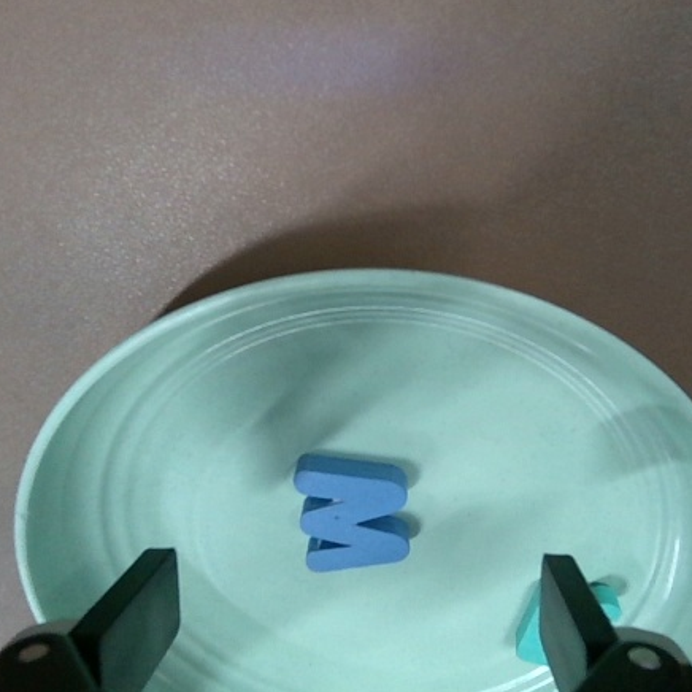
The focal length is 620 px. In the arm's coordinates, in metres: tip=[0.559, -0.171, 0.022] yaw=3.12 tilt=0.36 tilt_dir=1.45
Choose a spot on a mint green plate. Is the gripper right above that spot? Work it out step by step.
Mint green plate: pixel (542, 440)
Spot straight below the gripper: (366, 540)
Gap right in the picture ≈ 0.050 m
Gap up in the picture ≈ 0.030 m
Picture right, in the arm's axes = (cos(yaw), sin(yaw)) = (cos(3.12), sin(3.12)) = (-1.000, 0.022)
Picture up, in the arm's axes = (-sin(yaw), cos(yaw)) = (-0.022, -1.000)
Move = gap right × picture right + gap up × picture up = 0.050 × (-1.000, 0.022) + 0.030 × (-0.022, -1.000) = (-0.051, -0.029) m
Goal = tip + move = (0.559, -0.171) + (-0.051, -0.029) = (0.508, -0.200) m
Length of the move = √((-0.051)² + (-0.029)²) = 0.059 m
Lined up (within 0.02 m)? 0.059 ≥ 0.02, so no
